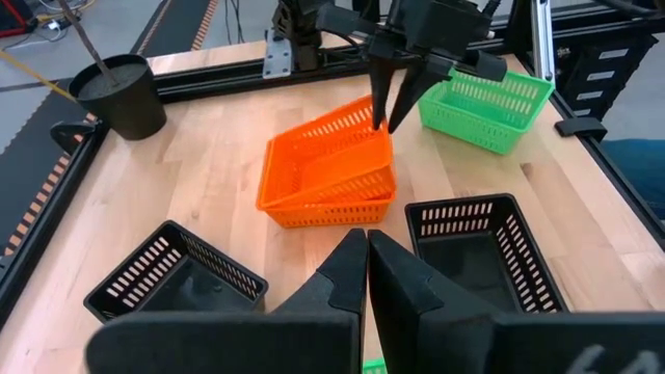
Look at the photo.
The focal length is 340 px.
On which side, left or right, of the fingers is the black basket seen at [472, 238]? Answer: Right
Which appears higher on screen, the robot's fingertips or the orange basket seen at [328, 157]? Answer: The orange basket seen at [328, 157]
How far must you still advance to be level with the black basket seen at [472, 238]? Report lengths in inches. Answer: 9.4 inches
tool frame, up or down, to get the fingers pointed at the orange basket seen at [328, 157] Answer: Down
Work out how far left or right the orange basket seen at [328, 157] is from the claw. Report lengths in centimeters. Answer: 2.1 centimeters left
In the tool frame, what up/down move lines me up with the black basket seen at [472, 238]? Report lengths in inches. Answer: 4.9 inches down
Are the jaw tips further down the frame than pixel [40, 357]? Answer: No
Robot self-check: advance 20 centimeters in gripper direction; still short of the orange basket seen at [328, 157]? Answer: Yes
